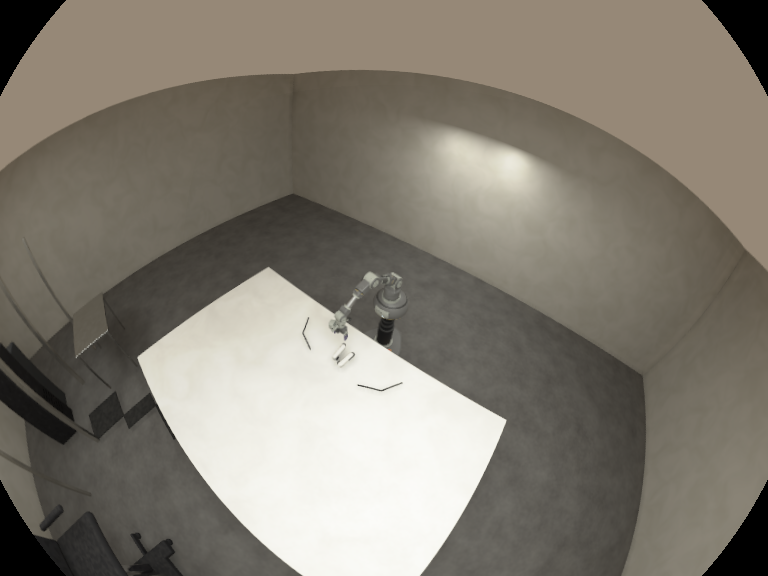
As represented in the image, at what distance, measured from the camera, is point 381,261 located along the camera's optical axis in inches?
167.52

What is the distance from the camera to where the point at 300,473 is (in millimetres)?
1292

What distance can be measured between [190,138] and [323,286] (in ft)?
12.120

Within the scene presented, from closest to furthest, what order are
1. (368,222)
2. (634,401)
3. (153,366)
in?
(153,366), (634,401), (368,222)

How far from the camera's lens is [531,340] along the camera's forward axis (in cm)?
333.7

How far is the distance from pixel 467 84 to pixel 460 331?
11.346 feet

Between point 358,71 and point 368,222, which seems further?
point 368,222

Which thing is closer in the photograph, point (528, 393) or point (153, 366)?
point (153, 366)

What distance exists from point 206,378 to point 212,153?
425.4 cm

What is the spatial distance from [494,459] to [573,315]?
2749mm

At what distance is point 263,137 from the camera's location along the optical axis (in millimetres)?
4416

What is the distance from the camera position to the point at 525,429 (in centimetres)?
232.4

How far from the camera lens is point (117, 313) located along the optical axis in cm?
255.3

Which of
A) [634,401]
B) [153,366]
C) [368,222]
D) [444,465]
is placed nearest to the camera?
[444,465]

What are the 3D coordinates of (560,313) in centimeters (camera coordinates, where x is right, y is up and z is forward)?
(293.3, -42.4, 359.4)

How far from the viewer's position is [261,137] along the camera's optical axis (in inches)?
172.32

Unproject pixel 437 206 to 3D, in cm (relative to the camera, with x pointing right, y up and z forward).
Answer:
(87.6, 133.5, 403.4)

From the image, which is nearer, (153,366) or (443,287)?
(153,366)

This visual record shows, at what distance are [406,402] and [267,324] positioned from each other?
136.0 cm

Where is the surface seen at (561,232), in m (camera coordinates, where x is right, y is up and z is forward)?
(2.523, 0.789, 3.019)

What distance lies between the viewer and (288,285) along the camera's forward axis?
8.296 ft

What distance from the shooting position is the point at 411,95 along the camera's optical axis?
125.50 inches

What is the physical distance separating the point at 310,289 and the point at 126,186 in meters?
3.776
